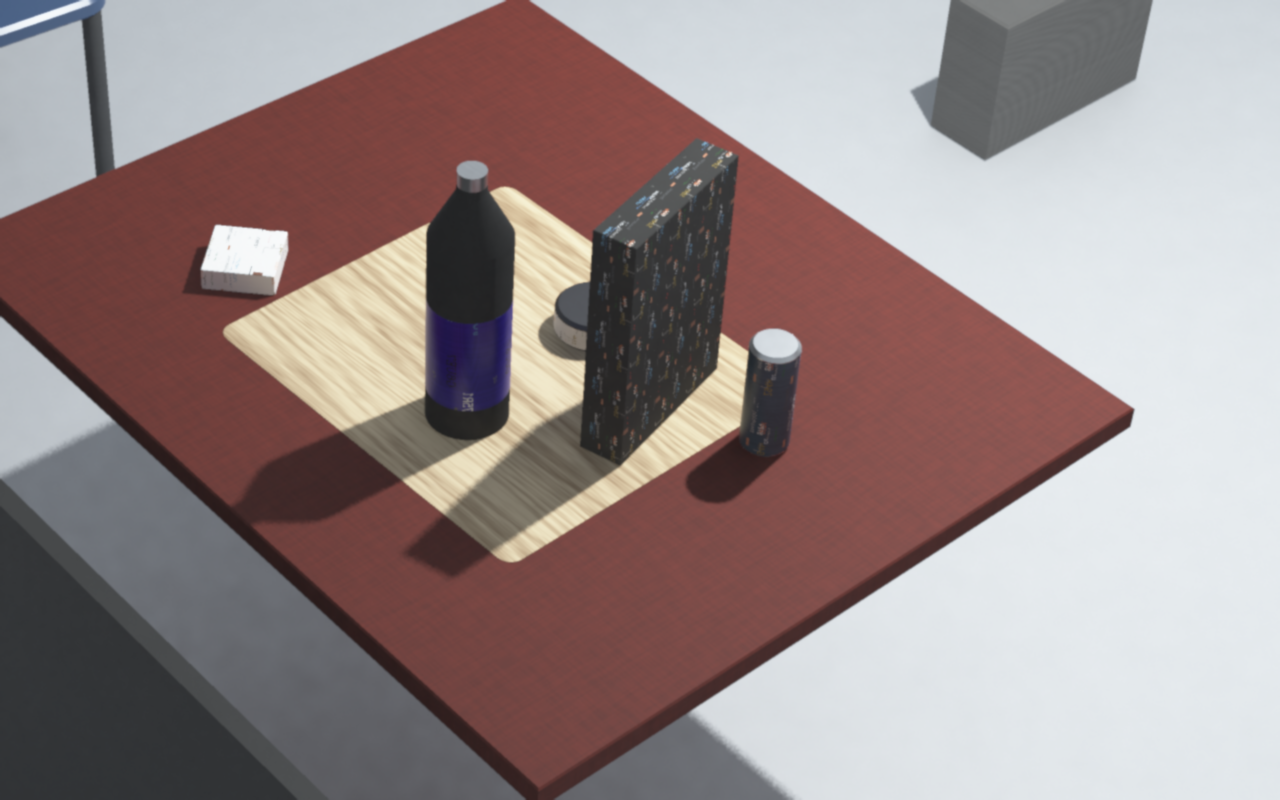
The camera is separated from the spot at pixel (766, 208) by 3.09 m.
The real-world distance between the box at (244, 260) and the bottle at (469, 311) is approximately 0.38 m.
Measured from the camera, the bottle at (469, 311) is 2.65 m away.
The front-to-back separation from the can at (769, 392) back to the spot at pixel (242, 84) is 1.64 m.
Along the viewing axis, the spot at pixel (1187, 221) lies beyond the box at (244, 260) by 1.29 m.
